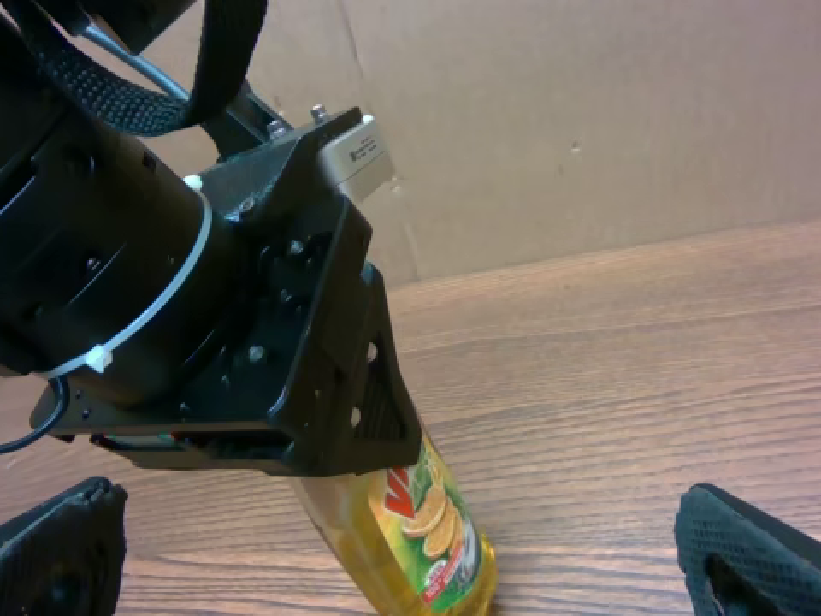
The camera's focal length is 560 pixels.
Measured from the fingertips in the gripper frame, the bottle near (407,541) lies 0.2 cm left, 9.0 cm down and 7.6 cm forward.
